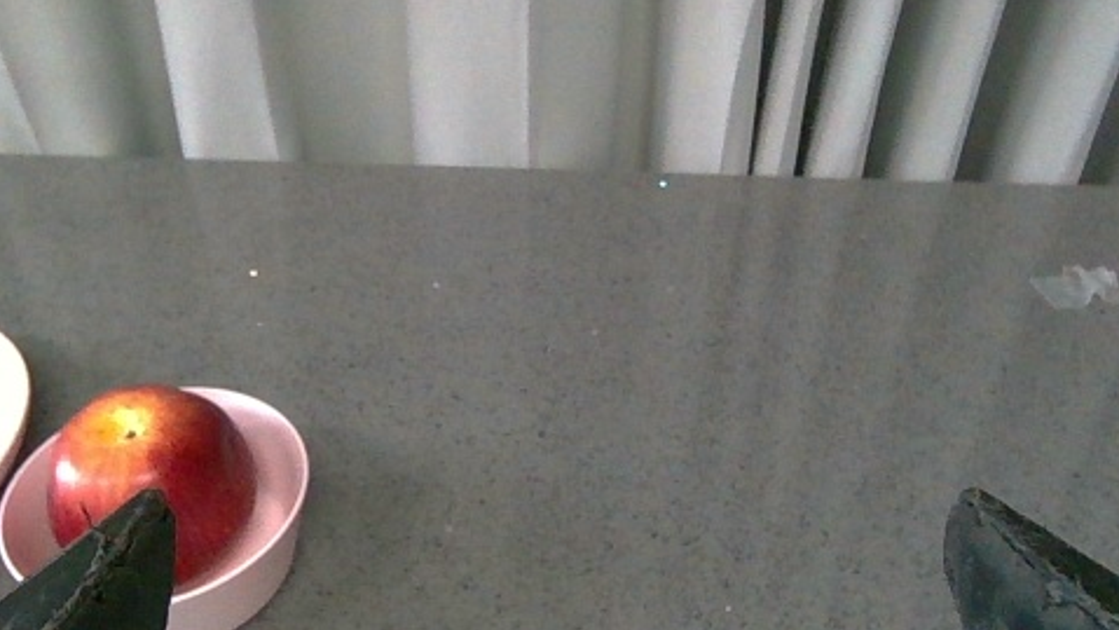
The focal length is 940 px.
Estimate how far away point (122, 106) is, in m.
0.755
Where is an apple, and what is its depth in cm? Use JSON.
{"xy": [141, 436], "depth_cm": 34.1}
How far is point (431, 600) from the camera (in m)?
0.377
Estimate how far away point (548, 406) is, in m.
0.481
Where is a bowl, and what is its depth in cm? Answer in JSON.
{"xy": [225, 598], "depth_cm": 34.8}
